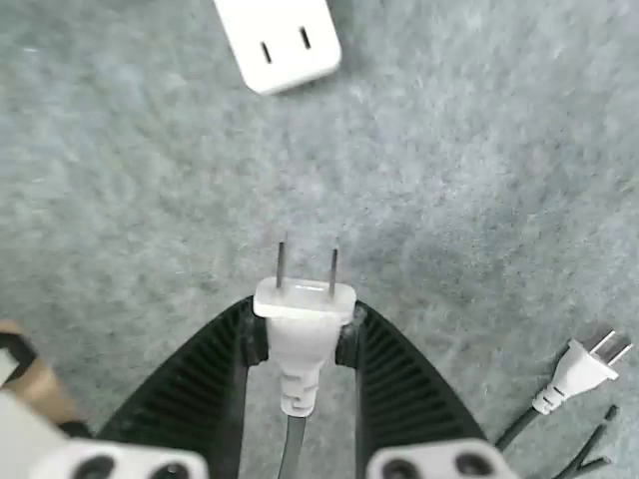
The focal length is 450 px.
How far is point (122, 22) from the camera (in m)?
0.152
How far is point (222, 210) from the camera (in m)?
0.179
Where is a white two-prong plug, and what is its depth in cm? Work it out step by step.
Location: (305, 311)
Edges: (254, 307), (337, 343)
Size in the image = sqrt((337 - 254)**2 + (343 - 307)**2) = 90 px
Actual size ~ 2.5 cm
Depth = focal length * actual size / size in the image = 450 * 2.5 / 90 = 12.5 cm
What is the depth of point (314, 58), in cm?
13.8
